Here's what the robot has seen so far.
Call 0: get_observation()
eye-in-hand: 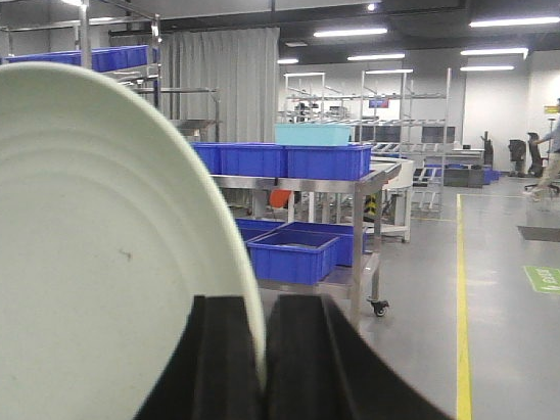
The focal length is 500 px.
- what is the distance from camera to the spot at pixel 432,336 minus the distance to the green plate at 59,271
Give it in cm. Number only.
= 252
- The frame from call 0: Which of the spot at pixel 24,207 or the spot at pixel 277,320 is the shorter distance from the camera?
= spot at pixel 277,320
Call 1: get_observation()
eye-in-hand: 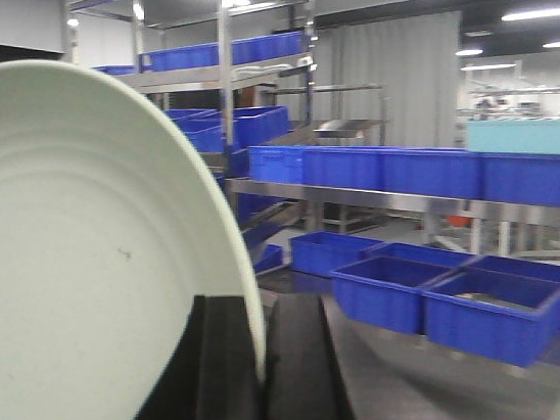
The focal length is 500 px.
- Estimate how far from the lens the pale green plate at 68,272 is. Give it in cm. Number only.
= 16
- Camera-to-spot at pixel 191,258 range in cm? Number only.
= 15
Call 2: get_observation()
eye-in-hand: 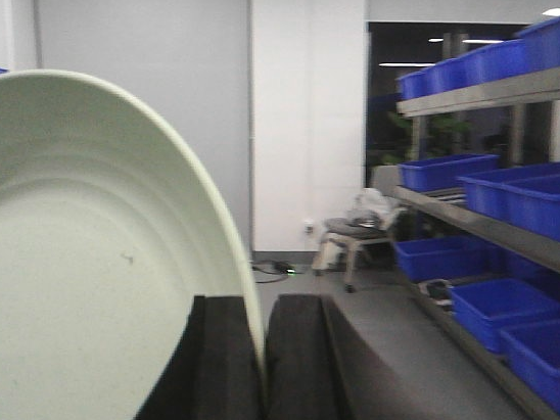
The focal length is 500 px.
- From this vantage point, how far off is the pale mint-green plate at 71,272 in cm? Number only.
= 17
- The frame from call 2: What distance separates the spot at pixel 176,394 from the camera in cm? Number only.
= 8
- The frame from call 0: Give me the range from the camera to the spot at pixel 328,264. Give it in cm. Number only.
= 203
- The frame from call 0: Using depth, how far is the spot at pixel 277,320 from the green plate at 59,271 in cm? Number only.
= 10
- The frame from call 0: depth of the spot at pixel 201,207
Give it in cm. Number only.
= 14
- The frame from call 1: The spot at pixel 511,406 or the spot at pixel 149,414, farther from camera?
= spot at pixel 511,406
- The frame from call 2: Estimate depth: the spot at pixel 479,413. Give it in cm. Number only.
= 184
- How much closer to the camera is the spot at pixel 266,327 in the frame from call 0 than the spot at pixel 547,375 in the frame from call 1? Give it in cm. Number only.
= 145
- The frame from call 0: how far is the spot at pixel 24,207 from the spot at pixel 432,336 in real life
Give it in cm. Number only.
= 274
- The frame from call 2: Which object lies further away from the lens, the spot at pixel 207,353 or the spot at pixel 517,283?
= spot at pixel 517,283
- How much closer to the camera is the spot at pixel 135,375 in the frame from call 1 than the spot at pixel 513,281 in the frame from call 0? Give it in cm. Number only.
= 315
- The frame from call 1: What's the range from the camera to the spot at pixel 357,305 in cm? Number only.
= 198
